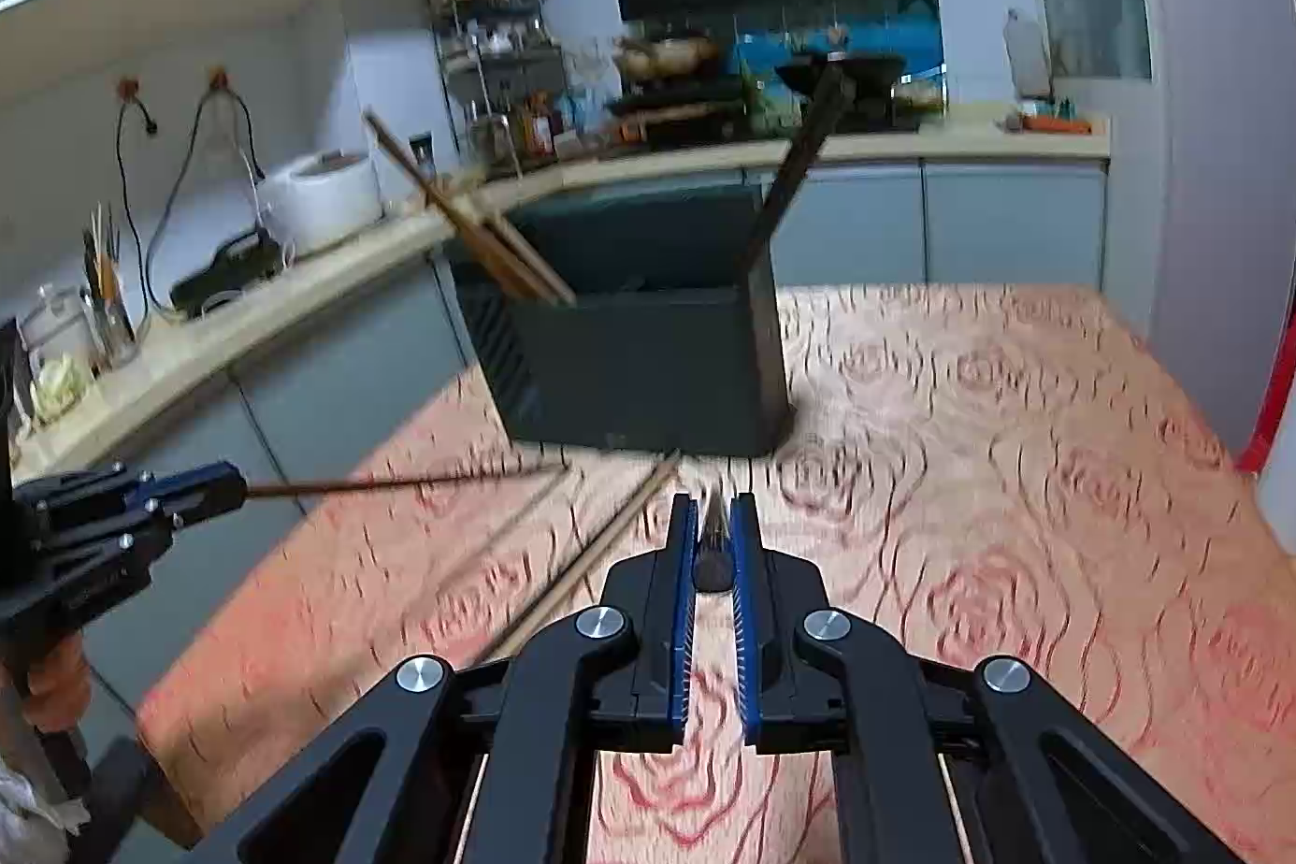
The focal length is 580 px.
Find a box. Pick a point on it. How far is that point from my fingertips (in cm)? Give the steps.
Where the fingertips would meet: at (717, 532), depth ≈ 12.9 cm
Box: at (644, 359), depth ≈ 34.8 cm
Ahead = object depth − fingertip depth = 34.8 − 12.9 = 21.9 cm
Right of the fingertips ≈ -4.2 cm
Down from the fingertips ≈ -4.5 cm
Straight-line distance = √(ahead² + right² + down²) = √(21.9² + (-4.2)² + (-4.5)²) = 22.7 cm
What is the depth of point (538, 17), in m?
1.52
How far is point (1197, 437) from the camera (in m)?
0.29
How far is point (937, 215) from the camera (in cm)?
105.2
